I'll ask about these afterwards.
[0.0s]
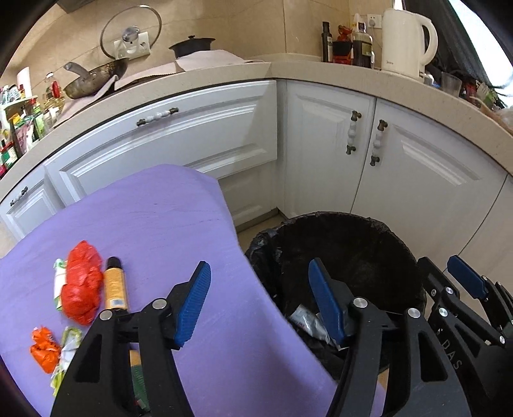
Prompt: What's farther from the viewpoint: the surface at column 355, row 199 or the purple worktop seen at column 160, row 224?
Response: the surface at column 355, row 199

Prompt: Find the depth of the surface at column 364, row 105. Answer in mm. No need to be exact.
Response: 359 millimeters

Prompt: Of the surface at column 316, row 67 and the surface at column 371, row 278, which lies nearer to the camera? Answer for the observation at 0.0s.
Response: the surface at column 371, row 278

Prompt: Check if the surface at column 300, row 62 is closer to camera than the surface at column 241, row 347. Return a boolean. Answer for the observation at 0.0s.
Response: false

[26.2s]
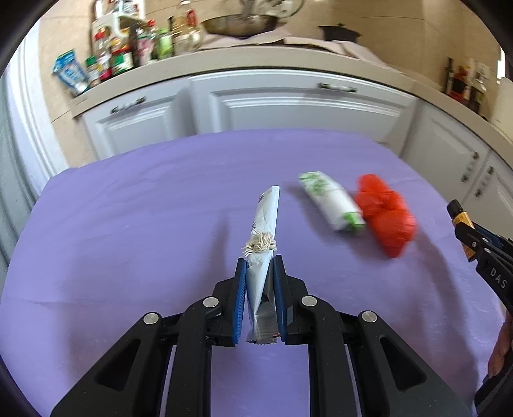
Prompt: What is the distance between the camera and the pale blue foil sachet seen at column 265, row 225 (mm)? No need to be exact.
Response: 131 millimeters

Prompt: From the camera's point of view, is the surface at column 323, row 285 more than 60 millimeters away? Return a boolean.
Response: true

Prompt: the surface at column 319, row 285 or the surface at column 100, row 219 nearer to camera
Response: the surface at column 319, row 285

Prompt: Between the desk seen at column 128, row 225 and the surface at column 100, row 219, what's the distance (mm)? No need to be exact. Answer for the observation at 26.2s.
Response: 56 millimeters

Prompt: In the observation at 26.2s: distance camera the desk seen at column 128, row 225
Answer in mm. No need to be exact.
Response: 185 millimeters

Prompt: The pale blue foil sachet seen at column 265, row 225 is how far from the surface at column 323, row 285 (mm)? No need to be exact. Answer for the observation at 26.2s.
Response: 68 millimeters

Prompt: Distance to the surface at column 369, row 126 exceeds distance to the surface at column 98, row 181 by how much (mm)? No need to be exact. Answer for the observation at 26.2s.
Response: 292 millimeters

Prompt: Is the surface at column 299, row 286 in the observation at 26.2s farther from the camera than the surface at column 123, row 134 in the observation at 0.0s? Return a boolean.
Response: false

